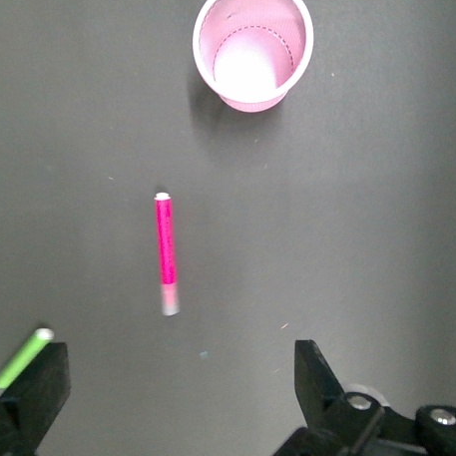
Prompt: In an image editor, if I drag the gripper horizontally until it overlaps the pink cup, which direction, left or right, do I drag?
Response: right

Prompt: Of the gripper's left or right sides in the wrist camera view, which one has the pink cup?
Response: right

